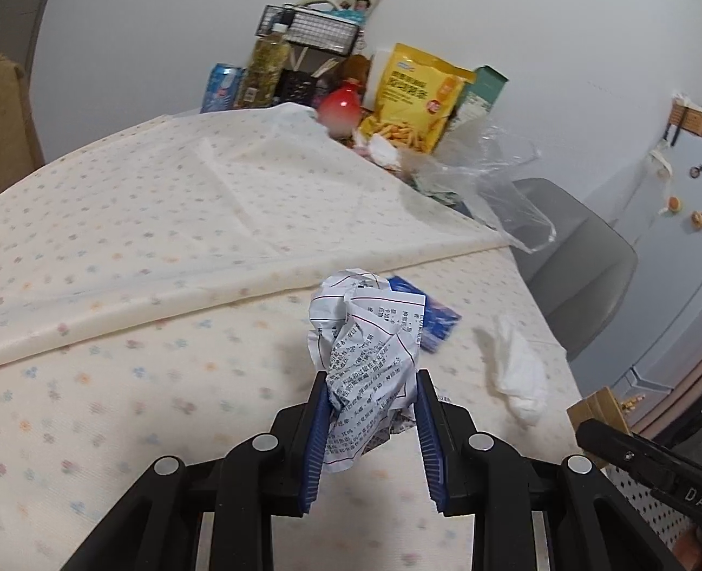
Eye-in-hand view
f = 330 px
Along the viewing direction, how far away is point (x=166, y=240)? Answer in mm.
242 millimetres
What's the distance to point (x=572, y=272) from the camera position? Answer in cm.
66 centimetres
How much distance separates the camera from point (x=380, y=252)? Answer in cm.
32 centimetres
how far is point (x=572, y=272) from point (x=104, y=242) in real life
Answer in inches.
33 inches
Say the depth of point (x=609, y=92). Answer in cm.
74 centimetres
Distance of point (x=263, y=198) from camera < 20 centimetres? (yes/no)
No
